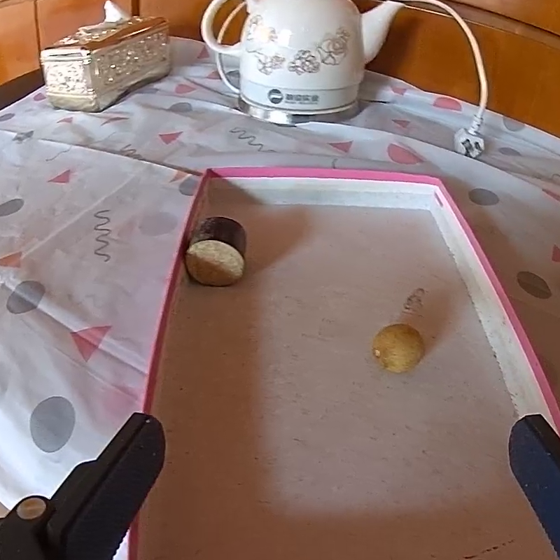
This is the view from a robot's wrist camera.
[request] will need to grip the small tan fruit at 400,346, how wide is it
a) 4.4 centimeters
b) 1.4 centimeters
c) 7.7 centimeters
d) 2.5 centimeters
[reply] d) 2.5 centimeters
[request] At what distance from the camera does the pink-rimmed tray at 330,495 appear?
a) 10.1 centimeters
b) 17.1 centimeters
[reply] b) 17.1 centimeters
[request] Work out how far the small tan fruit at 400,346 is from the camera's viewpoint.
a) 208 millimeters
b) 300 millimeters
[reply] a) 208 millimeters
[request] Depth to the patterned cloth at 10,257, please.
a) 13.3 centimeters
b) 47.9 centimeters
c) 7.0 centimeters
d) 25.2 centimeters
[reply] d) 25.2 centimeters
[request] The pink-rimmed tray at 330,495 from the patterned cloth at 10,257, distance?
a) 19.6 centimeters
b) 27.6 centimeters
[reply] b) 27.6 centimeters
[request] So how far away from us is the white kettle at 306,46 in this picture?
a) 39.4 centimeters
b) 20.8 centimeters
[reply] a) 39.4 centimeters
